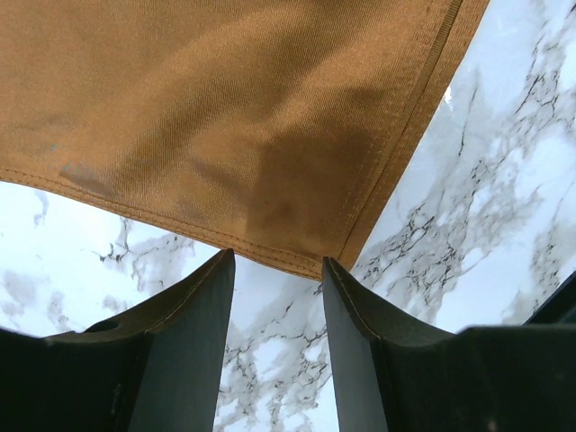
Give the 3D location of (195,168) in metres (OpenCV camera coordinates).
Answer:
(-0.043, -0.023, 0.159)

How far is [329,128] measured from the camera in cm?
14.1

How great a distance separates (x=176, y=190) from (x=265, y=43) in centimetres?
7.7

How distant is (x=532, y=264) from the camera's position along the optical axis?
16.0cm

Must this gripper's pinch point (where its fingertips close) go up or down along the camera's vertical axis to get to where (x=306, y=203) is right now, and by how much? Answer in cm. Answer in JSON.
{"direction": "up", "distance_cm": 2.6}

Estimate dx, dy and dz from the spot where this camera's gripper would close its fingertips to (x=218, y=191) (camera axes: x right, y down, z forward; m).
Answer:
(-0.027, -0.032, 0.014)

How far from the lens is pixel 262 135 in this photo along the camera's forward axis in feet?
0.482

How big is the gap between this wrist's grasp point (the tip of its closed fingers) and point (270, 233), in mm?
24

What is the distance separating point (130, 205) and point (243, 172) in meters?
0.062

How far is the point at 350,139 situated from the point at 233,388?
18.5 cm

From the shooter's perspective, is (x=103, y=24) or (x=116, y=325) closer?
(x=116, y=325)

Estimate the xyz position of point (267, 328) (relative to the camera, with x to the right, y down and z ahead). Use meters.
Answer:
(-0.013, 0.062, 0.204)

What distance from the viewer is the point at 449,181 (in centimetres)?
14.6

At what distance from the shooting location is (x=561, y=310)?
17.1 centimetres

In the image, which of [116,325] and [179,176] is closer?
[116,325]

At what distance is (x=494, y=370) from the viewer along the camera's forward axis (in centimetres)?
3.1

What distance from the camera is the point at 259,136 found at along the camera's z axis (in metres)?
0.147

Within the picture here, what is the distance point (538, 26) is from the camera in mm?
116

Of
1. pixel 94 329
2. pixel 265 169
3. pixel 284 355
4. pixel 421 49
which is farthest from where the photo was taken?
pixel 284 355

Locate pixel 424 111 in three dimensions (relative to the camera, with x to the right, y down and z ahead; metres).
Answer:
(0.051, -0.041, 0.133)

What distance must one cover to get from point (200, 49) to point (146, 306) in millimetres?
98

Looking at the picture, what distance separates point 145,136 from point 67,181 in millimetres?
53

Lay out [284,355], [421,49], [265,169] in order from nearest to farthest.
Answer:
[421,49] → [265,169] → [284,355]

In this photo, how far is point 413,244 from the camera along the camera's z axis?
6.43 inches

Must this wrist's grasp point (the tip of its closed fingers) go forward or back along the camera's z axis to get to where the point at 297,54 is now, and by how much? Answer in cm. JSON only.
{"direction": "back", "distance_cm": 1.9}

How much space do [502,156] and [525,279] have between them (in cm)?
6.5
